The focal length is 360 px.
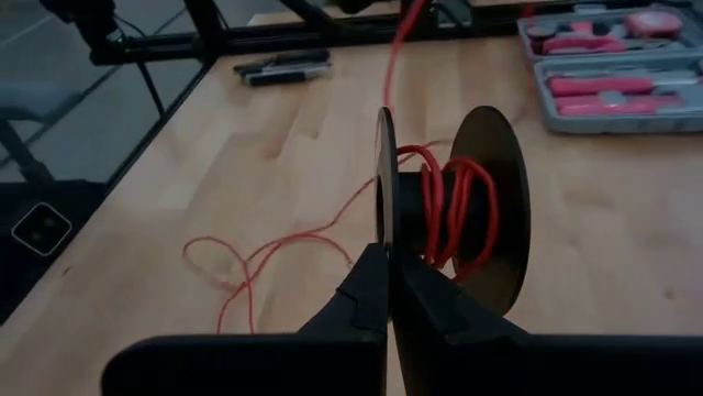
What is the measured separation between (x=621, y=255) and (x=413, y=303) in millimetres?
294

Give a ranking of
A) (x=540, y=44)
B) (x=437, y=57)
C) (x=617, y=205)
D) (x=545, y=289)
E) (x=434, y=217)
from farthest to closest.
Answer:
(x=437, y=57) > (x=540, y=44) > (x=617, y=205) > (x=545, y=289) > (x=434, y=217)

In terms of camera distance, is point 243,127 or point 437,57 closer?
point 243,127

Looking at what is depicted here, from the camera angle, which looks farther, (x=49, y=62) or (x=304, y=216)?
(x=49, y=62)

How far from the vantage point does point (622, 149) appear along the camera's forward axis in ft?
1.176

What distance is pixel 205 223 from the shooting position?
373 mm

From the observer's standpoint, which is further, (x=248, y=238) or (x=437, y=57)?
(x=437, y=57)

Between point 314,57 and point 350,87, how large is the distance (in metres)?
0.105

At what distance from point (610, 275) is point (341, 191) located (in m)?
0.246

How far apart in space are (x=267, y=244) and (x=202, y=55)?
0.470 meters

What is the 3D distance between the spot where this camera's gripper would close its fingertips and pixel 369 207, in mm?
248

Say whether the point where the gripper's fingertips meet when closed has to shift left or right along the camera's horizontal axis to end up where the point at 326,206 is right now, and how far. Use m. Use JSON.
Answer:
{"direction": "left", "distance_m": 0.039}

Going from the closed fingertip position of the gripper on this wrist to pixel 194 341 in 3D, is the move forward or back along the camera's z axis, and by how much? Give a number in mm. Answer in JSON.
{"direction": "back", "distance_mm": 74}

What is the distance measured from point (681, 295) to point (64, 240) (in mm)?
560

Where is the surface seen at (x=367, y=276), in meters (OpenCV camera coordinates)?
(0.003, 0.017, 0.080)

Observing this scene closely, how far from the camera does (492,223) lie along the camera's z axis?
0.114m

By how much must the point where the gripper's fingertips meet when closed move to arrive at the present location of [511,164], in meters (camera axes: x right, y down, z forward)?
(0.039, -0.030, 0.003)

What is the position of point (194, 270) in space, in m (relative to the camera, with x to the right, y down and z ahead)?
(-0.151, 0.066, 0.335)

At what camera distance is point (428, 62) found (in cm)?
52.7

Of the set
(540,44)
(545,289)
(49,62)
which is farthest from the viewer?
(49,62)

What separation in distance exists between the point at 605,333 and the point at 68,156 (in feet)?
7.879

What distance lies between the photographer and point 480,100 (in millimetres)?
445

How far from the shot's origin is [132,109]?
214.0 centimetres

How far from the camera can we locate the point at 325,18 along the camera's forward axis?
587mm

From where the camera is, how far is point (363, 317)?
0.063 meters

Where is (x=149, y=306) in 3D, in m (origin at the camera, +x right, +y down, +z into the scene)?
(-0.183, 0.095, 0.315)

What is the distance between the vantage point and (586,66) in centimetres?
42.6
